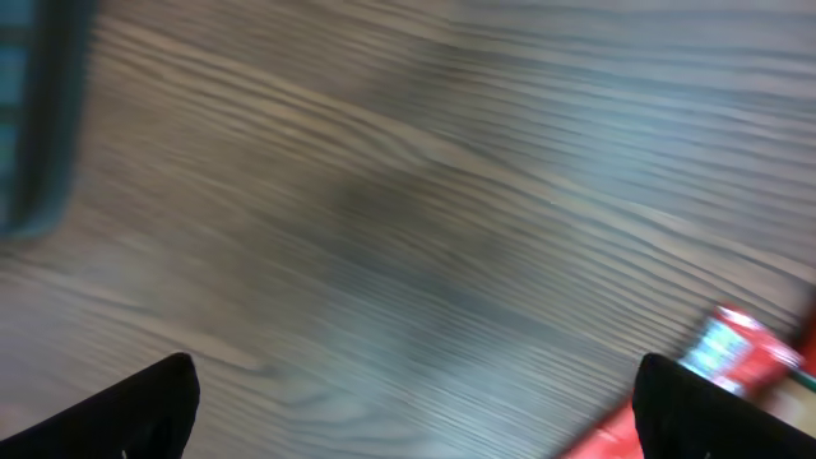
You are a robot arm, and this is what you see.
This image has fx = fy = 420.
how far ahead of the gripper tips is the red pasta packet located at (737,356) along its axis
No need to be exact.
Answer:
Approx. 0.08 m
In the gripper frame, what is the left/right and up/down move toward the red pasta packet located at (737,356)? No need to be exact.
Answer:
Right: 0.16 m, down: 0.07 m
